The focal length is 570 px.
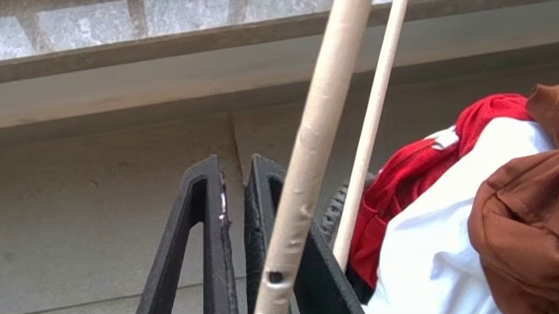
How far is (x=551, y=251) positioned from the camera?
1.063ft

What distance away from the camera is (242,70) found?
72.8cm

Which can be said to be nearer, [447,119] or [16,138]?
[16,138]

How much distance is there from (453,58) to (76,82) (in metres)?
0.511

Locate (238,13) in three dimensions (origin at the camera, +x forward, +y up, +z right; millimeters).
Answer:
(581, 143, -43)

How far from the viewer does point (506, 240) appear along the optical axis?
0.342 m

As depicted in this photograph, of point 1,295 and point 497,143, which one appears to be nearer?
point 497,143

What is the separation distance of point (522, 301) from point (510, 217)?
0.049 m

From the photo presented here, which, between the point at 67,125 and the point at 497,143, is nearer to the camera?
the point at 497,143

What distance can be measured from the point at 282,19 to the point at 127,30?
0.156 meters

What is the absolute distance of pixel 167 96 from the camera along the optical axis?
29.28 inches

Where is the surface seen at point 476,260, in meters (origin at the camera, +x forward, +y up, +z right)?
(0.407, -0.071, 0.131)

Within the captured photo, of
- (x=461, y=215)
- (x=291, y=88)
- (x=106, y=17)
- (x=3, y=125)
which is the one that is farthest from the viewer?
(x=291, y=88)

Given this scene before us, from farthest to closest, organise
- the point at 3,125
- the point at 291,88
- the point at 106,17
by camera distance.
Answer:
the point at 291,88
the point at 3,125
the point at 106,17

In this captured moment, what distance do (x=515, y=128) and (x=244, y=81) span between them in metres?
0.399

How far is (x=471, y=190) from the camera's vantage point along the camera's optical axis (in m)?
0.411

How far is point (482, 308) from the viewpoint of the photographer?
0.410 m

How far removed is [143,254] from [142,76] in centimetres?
25.6

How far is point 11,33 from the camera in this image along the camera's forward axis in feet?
1.756

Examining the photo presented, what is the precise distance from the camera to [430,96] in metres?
0.900

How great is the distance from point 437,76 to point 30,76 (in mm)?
584

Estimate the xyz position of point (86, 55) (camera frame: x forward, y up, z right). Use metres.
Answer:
(0.553, 0.103, -0.193)

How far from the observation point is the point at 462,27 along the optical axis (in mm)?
754
